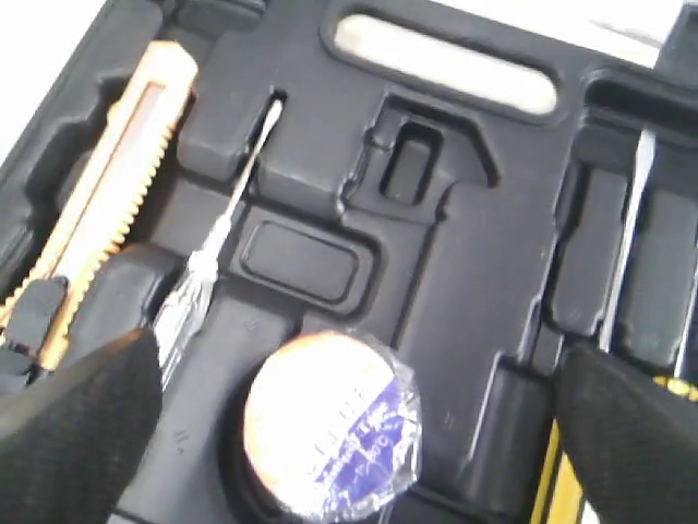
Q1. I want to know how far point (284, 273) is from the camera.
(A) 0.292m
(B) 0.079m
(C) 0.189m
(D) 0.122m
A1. (C)

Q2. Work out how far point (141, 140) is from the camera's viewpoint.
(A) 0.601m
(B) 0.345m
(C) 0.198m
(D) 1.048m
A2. (C)

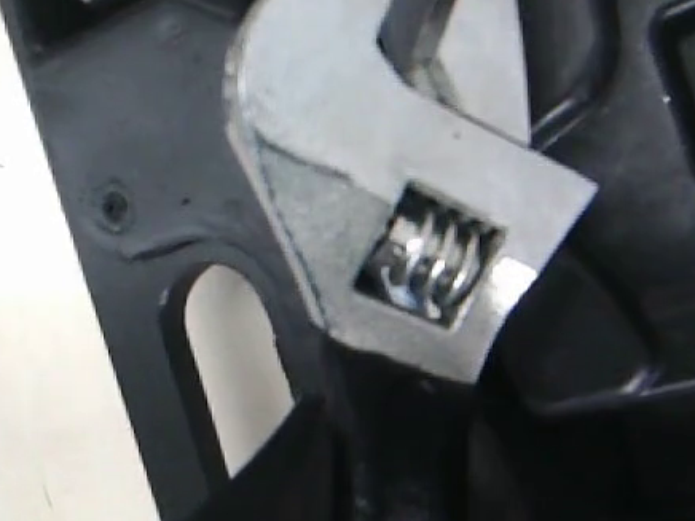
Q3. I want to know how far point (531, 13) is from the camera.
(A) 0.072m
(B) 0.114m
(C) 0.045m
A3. (B)

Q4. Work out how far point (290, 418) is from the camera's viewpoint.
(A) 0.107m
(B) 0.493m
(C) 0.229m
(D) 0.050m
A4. (A)

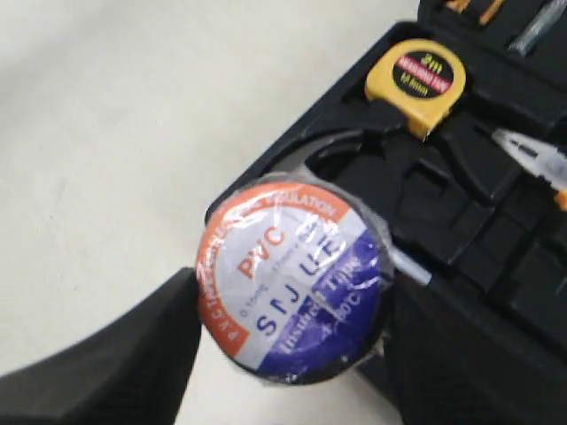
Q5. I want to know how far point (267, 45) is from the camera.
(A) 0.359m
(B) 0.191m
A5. (A)

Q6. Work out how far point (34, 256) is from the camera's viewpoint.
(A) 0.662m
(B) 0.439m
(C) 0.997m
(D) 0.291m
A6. (D)

